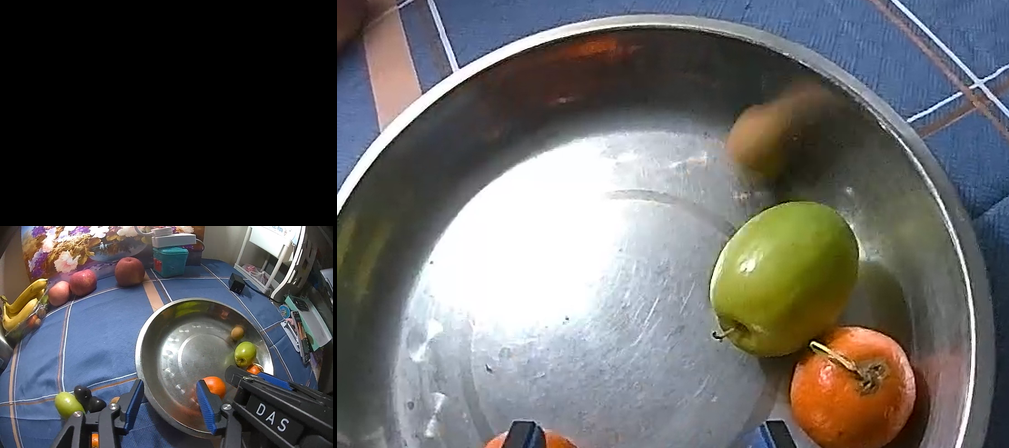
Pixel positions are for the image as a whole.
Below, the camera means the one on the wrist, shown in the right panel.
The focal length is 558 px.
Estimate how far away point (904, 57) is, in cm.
20.7
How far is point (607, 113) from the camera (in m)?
0.214
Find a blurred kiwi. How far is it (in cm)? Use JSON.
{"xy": [761, 137], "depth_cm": 19.4}
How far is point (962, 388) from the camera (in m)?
0.134
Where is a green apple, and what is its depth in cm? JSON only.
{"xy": [784, 273], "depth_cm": 14.7}
